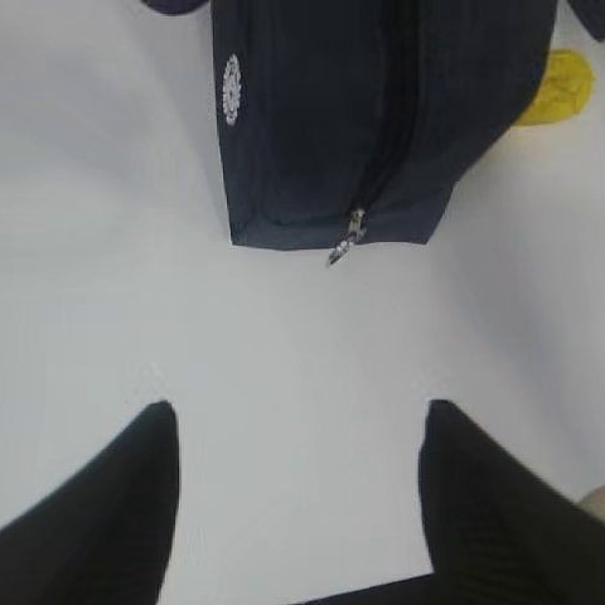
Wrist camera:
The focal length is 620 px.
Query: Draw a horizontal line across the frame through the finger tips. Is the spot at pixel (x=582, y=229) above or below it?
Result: above
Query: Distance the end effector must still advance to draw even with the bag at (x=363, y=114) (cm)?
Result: about 18.2 cm
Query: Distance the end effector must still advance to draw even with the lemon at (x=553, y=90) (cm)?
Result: about 31.5 cm
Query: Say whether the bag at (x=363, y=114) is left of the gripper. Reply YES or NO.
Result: NO
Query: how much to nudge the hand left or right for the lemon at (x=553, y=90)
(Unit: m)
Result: 0.163 m right
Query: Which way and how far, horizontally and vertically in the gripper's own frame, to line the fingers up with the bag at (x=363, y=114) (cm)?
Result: 2.9 cm right, 4.7 cm up
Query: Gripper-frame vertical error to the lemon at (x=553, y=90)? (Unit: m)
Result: 0.047 m up
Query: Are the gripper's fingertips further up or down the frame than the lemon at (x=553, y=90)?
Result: down
